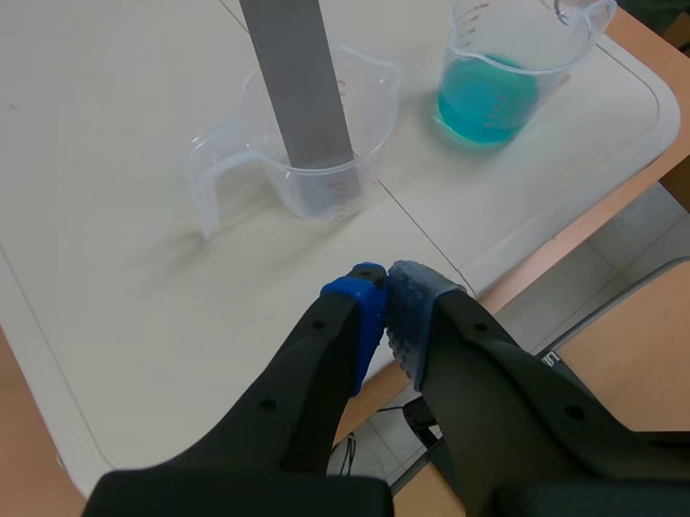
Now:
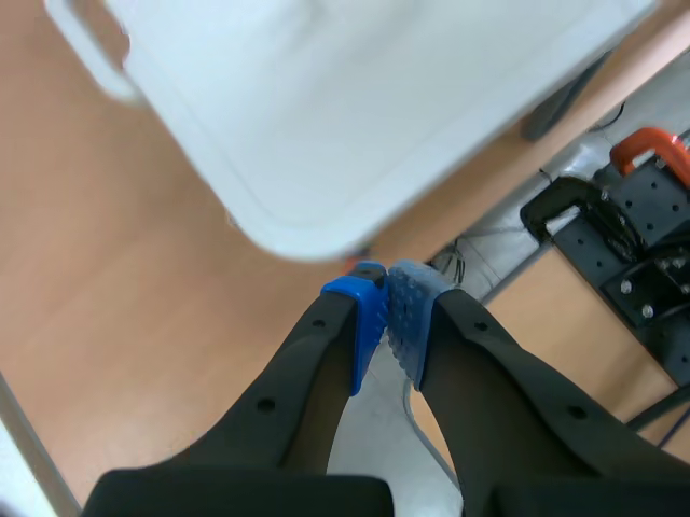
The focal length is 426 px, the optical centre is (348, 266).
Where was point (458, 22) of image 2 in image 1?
[329, 277]
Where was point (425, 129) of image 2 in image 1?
hidden
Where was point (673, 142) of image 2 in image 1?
hidden
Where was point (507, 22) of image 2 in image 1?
hidden
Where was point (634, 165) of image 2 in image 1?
hidden
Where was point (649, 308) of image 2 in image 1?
out of view
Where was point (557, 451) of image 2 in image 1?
on the gripper
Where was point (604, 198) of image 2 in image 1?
hidden
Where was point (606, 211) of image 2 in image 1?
hidden
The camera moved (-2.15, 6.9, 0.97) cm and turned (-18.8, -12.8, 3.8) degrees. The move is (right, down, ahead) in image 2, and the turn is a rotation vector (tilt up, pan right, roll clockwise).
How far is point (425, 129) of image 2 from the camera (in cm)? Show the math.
In image 1: hidden, so can't triangulate
Depth by eye ≈ 27.2 cm
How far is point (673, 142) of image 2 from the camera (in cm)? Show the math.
In image 1: hidden, so can't triangulate
Depth by eye ≈ 40.6 cm
